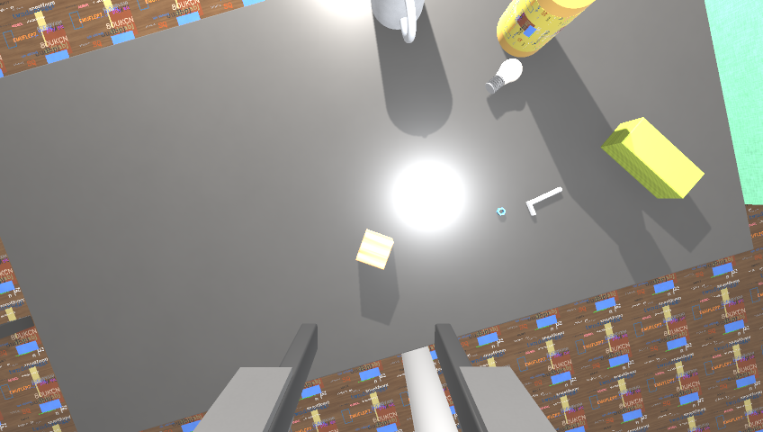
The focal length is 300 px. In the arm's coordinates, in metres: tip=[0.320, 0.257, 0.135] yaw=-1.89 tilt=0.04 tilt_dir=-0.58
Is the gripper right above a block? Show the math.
Block: pixel (374, 249)
Where the gripper would land: (374, 249)
Gap right in the picture ≈ -0.001 m
Gap up in the picture ≈ 0.000 m
Picture right, in the arm's axes = (cos(yaw), sin(yaw)) = (cos(-1.89), sin(-1.89)) = (-0.314, -0.949)
Picture up, in the arm's axes = (-sin(yaw), cos(yaw)) = (0.949, -0.314)
Move = gap right × picture right + gap up × picture up = -0.001 × (-0.314, -0.949) + 0.000 × (0.949, -0.314) = (0.000, 0.001) m
New position = tip + move = (0.320, 0.257) + (0.000, 0.001) = (0.320, 0.258) m
Length of the move = √(0.000² + 0.001²) = 0.001 m
Lined up (within 0.02 m)? 0.001 < 0.02, so yes
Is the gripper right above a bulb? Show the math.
Bulb: pixel (505, 75)
Where the gripper would land: (374, 249)
Gap right in the picture ≈ 0.162 m
Gap up in the picture ≈ 0.217 m
Picture right, in the arm's axes = (cos(yaw), sin(yaw)) = (cos(-1.89), sin(-1.89)) = (-0.314, -0.949)
Picture up, in the arm's axes = (-sin(yaw), cos(yaw)) = (0.949, -0.314)
Move = gap right × picture right + gap up × picture up = 0.162 × (-0.314, -0.949) + 0.217 × (0.949, -0.314) = (0.155, -0.222) m
New position = tip + move = (0.320, 0.257) + (0.155, -0.222) = (0.475, 0.035) m
Length of the move = √(0.155² + (-0.222)²) = 0.271 m
Lined up (within 0.02 m)? 0.271 ≥ 0.02, so no
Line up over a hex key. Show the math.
Hex key: pixel (541, 198)
Where the gripper would land: (374, 249)
Gap right in the picture ≈ 0.223 m
Gap up in the picture ≈ 0.063 m
Picture right, in the arm's axes = (cos(yaw), sin(yaw)) = (cos(-1.89), sin(-1.89)) = (-0.314, -0.949)
Picture up, in the arm's axes = (-sin(yaw), cos(yaw)) = (0.949, -0.314)
Move = gap right × picture right + gap up × picture up = 0.223 × (-0.314, -0.949) + 0.063 × (0.949, -0.314) = (-0.010, -0.231) m
New position = tip + move = (0.320, 0.257) + (-0.010, -0.231) = (0.310, 0.026) m
Length of the move = √((-0.010)² + (-0.231)²) = 0.231 m
Already lined up (within 0.02 m)? 0.231 ≥ 0.02, so no
